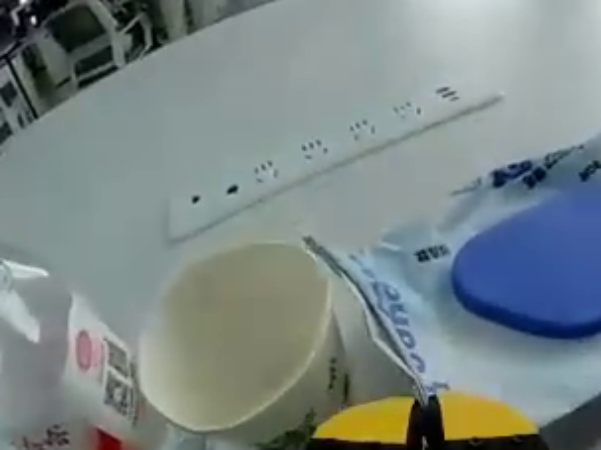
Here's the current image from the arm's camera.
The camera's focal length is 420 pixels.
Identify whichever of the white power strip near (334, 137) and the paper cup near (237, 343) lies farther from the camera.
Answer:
The farther one is the white power strip.
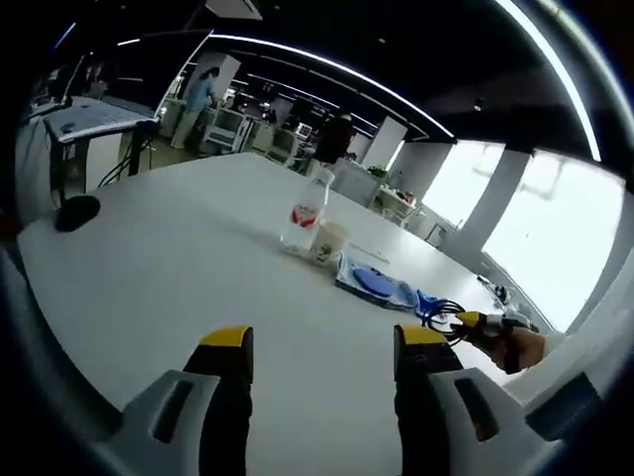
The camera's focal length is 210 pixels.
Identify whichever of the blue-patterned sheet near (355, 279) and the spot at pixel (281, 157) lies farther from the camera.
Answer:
The farther one is the spot at pixel (281, 157).
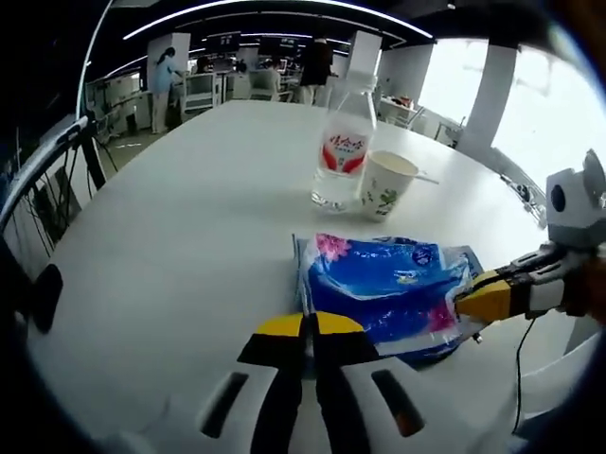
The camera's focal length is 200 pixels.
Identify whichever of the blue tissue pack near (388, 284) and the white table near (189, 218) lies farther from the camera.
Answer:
The farther one is the white table.
